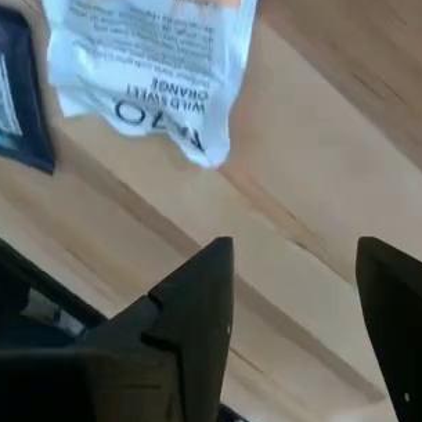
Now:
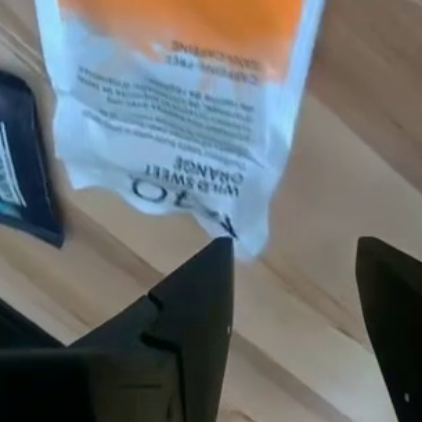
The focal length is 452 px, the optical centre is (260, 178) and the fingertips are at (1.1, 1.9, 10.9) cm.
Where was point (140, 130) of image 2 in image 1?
[122, 56]
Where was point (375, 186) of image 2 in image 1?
[316, 99]
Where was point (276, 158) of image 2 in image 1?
[234, 76]
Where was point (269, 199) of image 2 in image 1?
[229, 113]
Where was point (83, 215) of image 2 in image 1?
[72, 142]
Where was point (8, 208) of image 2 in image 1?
[6, 138]
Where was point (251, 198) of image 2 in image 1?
[214, 113]
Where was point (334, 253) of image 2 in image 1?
[287, 167]
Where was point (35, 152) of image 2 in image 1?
[30, 84]
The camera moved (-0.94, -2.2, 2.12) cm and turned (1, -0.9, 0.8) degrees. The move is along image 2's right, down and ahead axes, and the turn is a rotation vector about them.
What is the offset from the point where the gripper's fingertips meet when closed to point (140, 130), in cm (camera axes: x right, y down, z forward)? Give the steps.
In image 1: (122, 56)
Lens distortion: small
With the camera's turn undone = (122, 56) rotated by (-1, 0.9, -0.8) degrees = (129, 67)
Shift in y = 67 - 130 = -63 px
Pixels from centre = 67 - 178 = -111 px
Depth = (focal length * move down - pixels from centre * move ahead) / shift = (452 * (-2.2) - (-111) * 2.12) / (-63) = (-994.4 - (-235.32)) / (-63) = -759.08 / (-63) = 12.0 cm
Right of the camera = (x - centre x) * depth / focal length = (140 - 260) * 12.0 / 452 = -3.2 cm
Down from the camera = (y - centre y) * depth / focal length = (130 - 178) * 12.0 / 452 = -1.3 cm
From the fingertips = (right, down, depth) - fingertips = (-3.2, -1.3, 12.0) - (1.1, 1.9, 10.9) = (-4.3, -3.2, 1.1) cm
Between the fingers? no
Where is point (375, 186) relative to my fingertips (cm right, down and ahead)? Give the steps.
In image 1: (316, 99)
Lens distortion: small
With the camera's turn undone = (316, 99) rotated by (-1, 0.9, -0.8) degrees = (322, 106)
Shift in y = 106 - 186 = -80 px
Pixels from centre = 106 - 178 = -72 px
Depth = (focal length * move down - pixels from centre * move ahead) / shift = (452 * (-2.2) - (-72) * 2.12) / (-80) = (-994.4 - (-152.64)) / (-80) = -841.76 / (-80) = 10.5 cm
Right of the camera = (x - centre x) * depth / focal length = (375 - 260) * 10.5 / 452 = 2.7 cm
Down from the camera = (y - centre y) * depth / focal length = (186 - 178) * 10.5 / 452 = 0.2 cm
From the fingertips = (right, down, depth) - fingertips = (2.7, 0.2, 10.5) - (1.1, 1.9, 10.9) = (1.6, -1.7, -0.4) cm
Between the fingers? maybe
